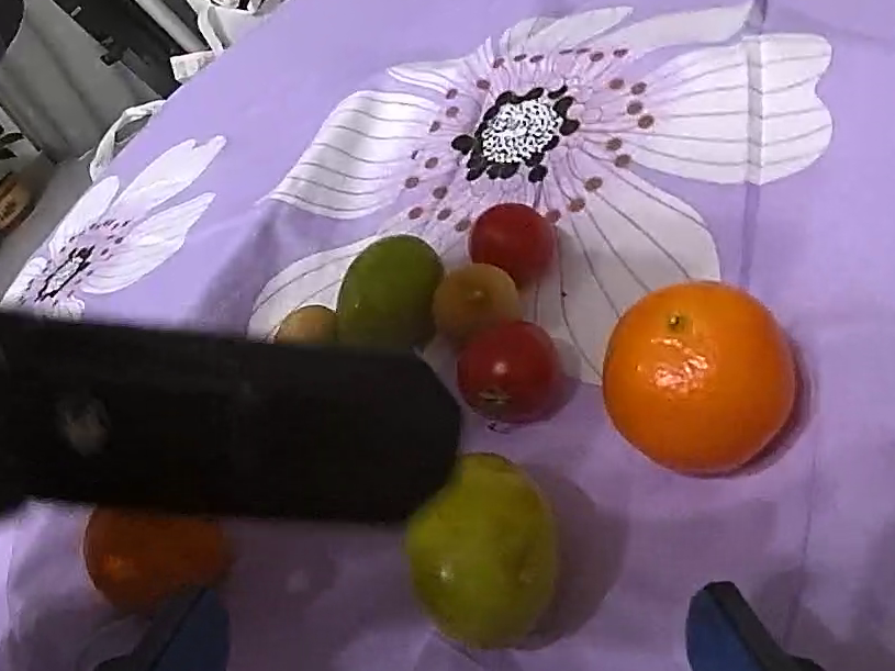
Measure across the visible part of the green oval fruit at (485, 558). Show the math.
Real size ≈ 3.5 cm
Opposite edges: (433, 622), (540, 492)
Apparent size = √((540 - 433)² + (622 - 492)²) = 168 px
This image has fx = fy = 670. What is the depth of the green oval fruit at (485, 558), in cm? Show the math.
Distance = focal length · real size / apparent size = 670 · 3.5 / 168 = 14.0 cm
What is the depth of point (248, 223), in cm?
25.6
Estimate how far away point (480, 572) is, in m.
0.131
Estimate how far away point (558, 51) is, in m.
0.253
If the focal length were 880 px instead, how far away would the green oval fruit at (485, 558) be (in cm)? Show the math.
Distance = focal length · real size / apparent size = 880 · 3.5 / 168 = 18.3 cm
